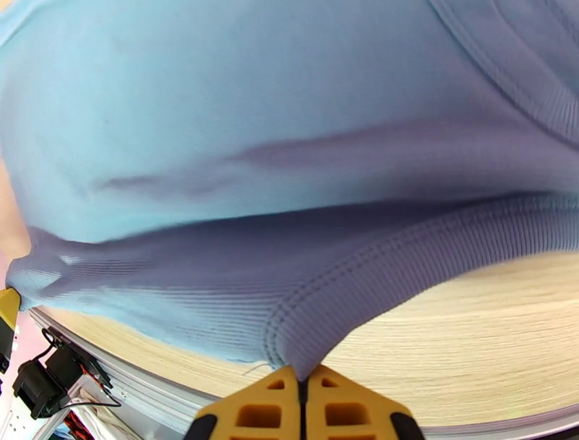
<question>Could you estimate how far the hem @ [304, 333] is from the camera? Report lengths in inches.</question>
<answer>Around 3.5 inches.</answer>
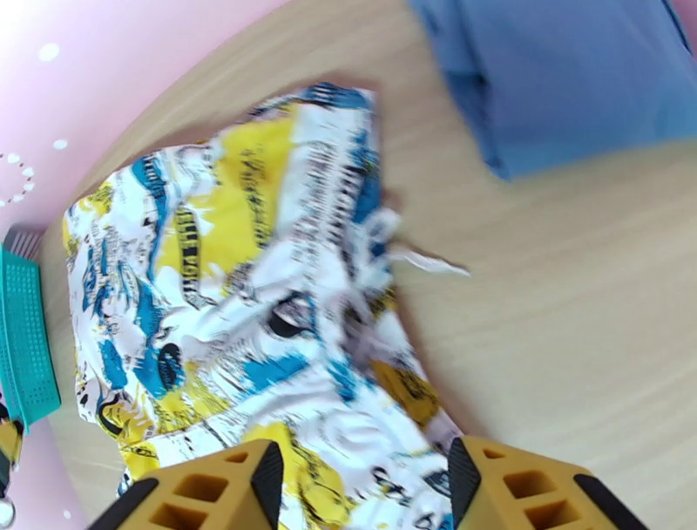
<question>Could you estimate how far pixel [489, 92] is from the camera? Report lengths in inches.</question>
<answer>Around 7.0 inches.</answer>
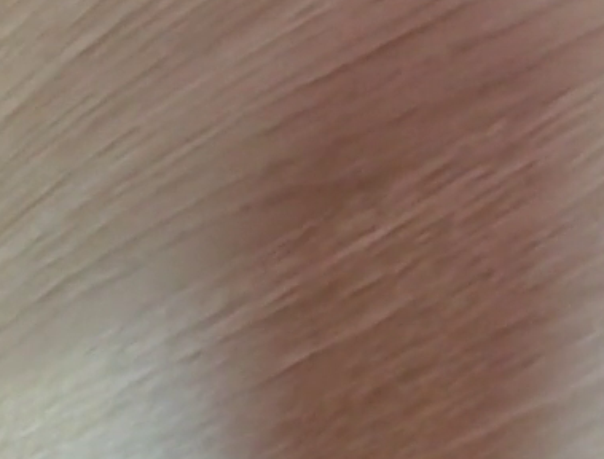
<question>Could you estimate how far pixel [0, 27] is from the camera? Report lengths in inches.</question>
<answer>Around 3.0 inches.</answer>
